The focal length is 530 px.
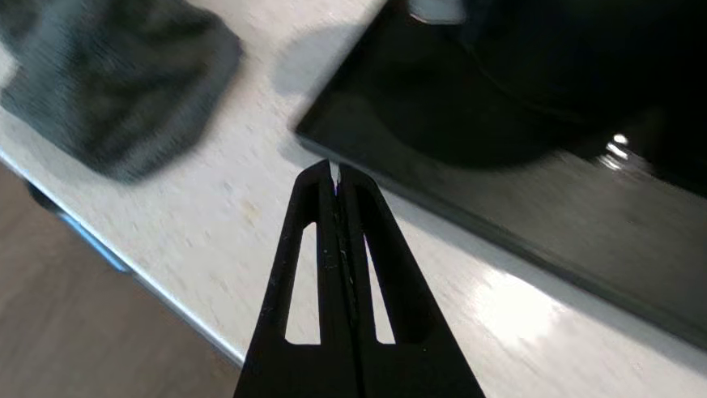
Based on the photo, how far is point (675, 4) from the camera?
23.3 cm

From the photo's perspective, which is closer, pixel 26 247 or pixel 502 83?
pixel 502 83

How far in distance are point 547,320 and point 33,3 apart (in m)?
0.361

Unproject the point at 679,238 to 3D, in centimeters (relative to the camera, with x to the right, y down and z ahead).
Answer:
(15.6, 1.9, 27.3)

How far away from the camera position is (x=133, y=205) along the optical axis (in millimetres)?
281

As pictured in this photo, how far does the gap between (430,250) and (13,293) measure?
47.82 inches

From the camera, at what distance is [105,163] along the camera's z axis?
277 mm

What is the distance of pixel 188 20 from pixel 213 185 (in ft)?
0.334

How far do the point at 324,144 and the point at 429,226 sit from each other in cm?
7.1

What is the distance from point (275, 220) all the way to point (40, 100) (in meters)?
0.144

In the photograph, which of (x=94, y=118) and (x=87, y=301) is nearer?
(x=94, y=118)

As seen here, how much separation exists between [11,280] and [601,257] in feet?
4.221

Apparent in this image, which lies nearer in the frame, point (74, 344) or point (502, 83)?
point (502, 83)

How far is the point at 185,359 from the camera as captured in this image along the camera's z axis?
1.060 m

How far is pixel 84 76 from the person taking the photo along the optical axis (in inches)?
10.61

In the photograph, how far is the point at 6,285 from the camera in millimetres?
1142

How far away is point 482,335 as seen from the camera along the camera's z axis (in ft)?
0.849

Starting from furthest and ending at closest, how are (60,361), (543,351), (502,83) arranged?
1. (60,361)
2. (502,83)
3. (543,351)

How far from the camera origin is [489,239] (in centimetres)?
27.7

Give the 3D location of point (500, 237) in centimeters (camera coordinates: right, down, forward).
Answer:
(7.2, 1.9, 27.2)

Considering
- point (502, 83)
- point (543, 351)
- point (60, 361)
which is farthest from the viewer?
point (60, 361)

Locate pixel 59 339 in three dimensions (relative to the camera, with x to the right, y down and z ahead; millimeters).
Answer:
(-658, 314, 1093)

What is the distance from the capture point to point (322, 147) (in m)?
0.286
